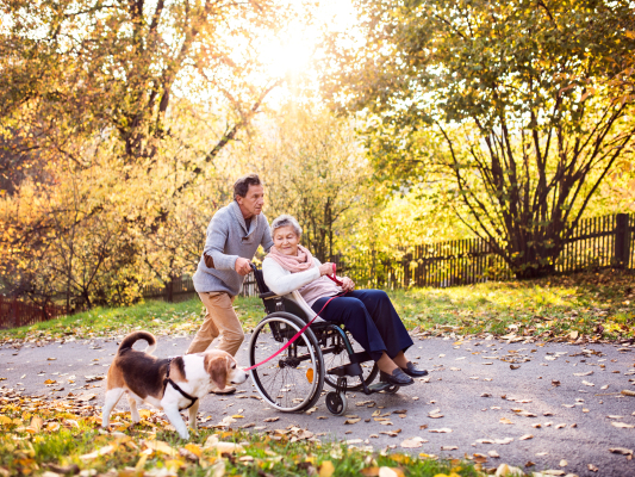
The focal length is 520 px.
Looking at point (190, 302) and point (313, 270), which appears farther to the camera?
point (190, 302)

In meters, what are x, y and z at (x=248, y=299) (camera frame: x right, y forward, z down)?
(-1.65, 12.52, 1.47)

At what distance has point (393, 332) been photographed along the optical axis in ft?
13.9

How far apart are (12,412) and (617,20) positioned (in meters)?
10.2

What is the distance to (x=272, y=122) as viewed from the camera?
50.9 feet

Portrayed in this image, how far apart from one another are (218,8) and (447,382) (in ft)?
44.3

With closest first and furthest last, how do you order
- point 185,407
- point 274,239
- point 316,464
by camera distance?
1. point 316,464
2. point 185,407
3. point 274,239

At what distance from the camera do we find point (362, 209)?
549 inches

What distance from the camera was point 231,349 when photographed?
417 centimetres

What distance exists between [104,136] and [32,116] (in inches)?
76.9

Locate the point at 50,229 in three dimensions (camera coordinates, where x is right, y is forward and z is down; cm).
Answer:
(-765, 1506, -26)

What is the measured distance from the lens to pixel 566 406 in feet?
12.7

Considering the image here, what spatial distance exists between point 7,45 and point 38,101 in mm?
1454

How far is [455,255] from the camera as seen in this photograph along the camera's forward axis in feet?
49.2

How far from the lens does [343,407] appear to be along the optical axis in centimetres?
397

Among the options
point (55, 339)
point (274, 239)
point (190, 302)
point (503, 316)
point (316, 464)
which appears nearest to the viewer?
point (316, 464)

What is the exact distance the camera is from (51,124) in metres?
13.7

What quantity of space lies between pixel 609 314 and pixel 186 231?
10.0 m

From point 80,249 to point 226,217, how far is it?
11.1 m

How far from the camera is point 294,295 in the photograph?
4.07 metres

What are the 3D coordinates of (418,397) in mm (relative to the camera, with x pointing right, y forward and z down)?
(842, 4335, 1322)

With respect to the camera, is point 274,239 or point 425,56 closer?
point 274,239

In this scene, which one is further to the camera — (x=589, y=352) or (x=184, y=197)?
(x=184, y=197)
